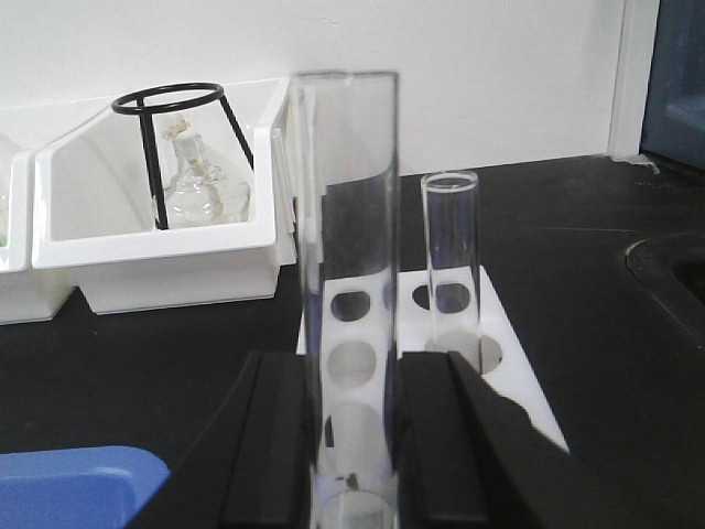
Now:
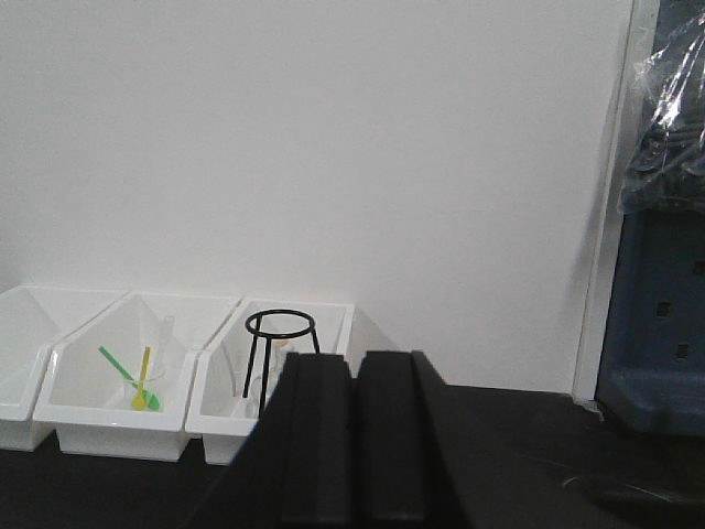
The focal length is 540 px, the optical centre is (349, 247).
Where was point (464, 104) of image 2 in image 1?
out of view
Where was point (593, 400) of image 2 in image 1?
[638, 153]
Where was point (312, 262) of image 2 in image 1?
[216, 19]
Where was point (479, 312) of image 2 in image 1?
[472, 56]
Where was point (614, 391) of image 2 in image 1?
[673, 130]
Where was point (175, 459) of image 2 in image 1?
[45, 316]
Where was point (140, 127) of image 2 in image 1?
out of view
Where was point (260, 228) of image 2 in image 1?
out of view
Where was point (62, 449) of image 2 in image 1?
out of view
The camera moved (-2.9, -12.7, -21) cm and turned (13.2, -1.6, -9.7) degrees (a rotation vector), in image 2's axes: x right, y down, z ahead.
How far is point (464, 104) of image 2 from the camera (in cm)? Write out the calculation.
Same point in image 1: out of view, so can't triangulate
Depth ≈ 68.3 cm
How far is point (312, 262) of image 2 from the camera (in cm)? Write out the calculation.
Same point in image 1: (216, 19)
Lens distortion: small
Corrected for the turn = (216, 19) rotated by (-13.2, 1.6, 9.7) degrees = (268, 139)
Parallax in y = 139 − 262 = -123 px
Pixels from centre = 139 − 247 = -108 px
Depth = (focal length × move down − pixels from centre × move ahead) ÷ parallax = (540 × (-12.7) − (-108) × (-21)) ÷ (-123) = (-6858 − 2268) ÷ (-123) = -9126 ÷ (-123) = 74.2 cm
